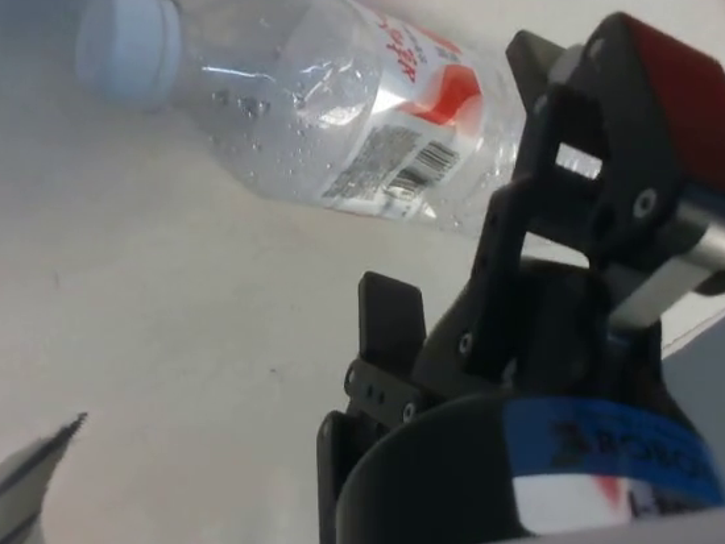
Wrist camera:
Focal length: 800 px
The z-distance from the camera to the point at (444, 252) is 42.6 centimeters.
By my estimate, the point at (65, 13) is 24.5 centimeters from the camera.
The point at (290, 393) is at a depth of 47.8 centimeters.
